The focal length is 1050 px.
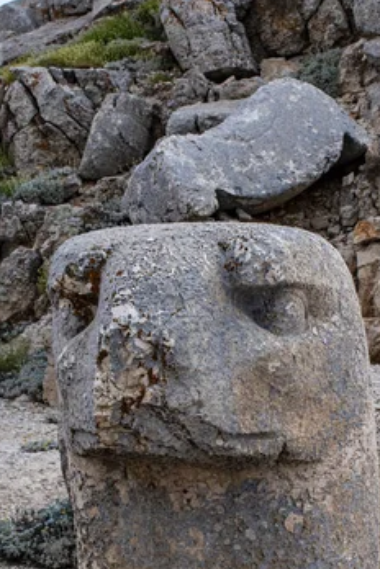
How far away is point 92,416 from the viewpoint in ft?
11.7

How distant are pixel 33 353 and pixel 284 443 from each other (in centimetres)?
981

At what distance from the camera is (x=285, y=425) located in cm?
363

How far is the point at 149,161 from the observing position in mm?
12425

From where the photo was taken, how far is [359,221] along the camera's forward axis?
12.5 m

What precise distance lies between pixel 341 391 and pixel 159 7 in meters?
18.7

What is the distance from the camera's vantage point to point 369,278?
11.3 meters

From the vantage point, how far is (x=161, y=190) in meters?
12.1

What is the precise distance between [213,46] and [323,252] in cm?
1530

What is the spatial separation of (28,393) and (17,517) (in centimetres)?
484

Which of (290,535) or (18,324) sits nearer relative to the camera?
(290,535)

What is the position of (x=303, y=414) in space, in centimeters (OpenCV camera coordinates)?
(40, 46, 369)

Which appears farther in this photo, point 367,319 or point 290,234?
point 367,319

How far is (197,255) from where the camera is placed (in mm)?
3715

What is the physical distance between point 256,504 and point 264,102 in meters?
9.78

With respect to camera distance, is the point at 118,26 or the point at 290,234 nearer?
the point at 290,234

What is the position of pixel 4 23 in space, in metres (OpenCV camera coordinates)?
(-4.88, -6.83, 27.97)

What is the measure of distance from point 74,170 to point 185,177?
5.29m

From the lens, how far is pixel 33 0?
96.1 ft

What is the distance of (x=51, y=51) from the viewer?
21.6 meters

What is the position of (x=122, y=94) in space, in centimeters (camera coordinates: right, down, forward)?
(-112, -314, 1754)

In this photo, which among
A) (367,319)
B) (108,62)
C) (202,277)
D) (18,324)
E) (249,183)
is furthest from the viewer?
(108,62)

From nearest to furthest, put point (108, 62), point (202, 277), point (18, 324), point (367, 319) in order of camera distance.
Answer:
1. point (202, 277)
2. point (367, 319)
3. point (18, 324)
4. point (108, 62)
